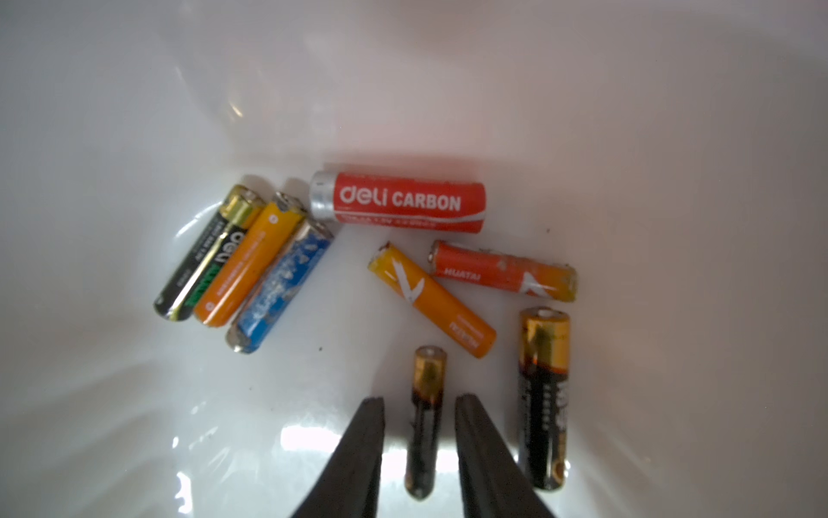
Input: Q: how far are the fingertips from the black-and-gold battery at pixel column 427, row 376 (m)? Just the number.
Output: 0.016
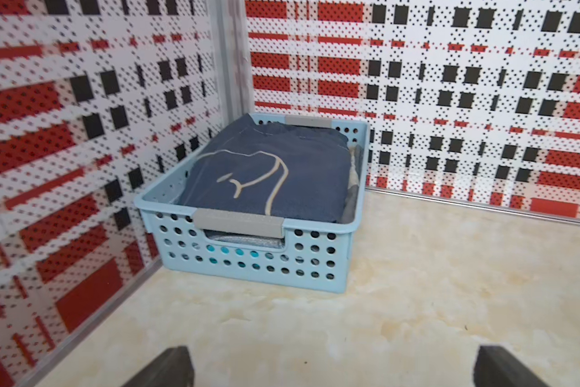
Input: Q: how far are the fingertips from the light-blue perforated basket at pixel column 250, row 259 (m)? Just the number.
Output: 0.220
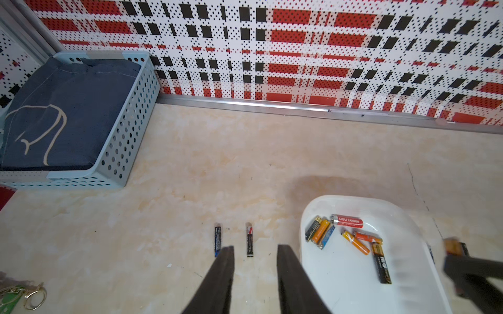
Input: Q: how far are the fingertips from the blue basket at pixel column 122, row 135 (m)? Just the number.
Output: 0.343
